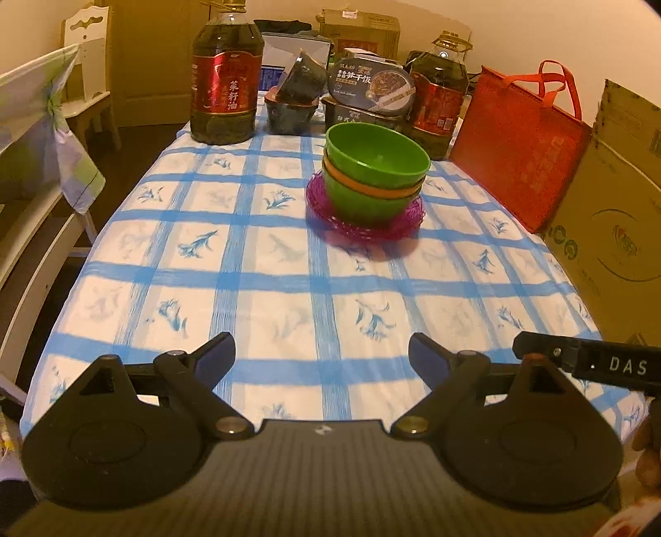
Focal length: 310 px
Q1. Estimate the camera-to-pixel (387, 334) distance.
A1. 34.1 cm

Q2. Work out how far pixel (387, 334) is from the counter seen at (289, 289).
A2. 12.7 cm

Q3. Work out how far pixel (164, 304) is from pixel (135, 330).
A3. 4.8 cm

